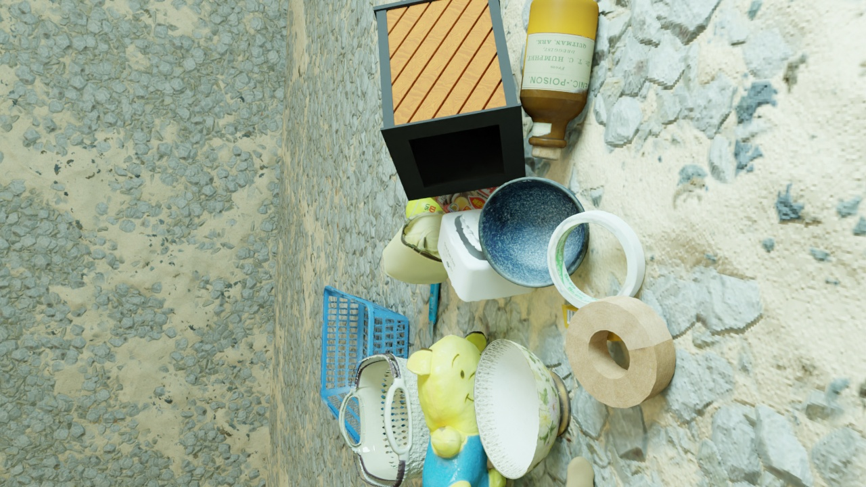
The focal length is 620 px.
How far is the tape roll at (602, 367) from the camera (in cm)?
54.2
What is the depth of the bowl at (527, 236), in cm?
64.7
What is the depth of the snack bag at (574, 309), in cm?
60.1
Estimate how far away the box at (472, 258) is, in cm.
71.5
